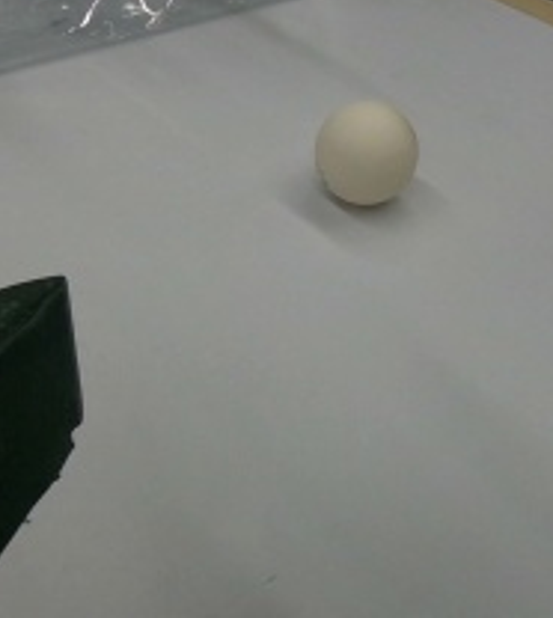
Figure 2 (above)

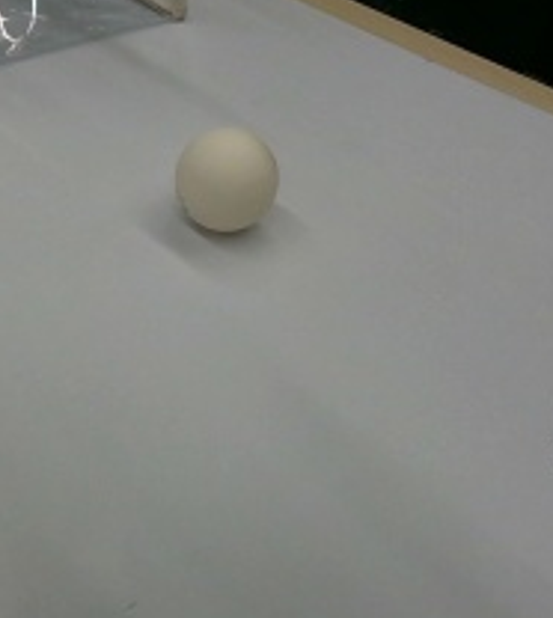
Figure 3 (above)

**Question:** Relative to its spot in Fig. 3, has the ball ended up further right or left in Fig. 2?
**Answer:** right

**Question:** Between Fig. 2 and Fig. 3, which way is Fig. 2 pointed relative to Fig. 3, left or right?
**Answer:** left

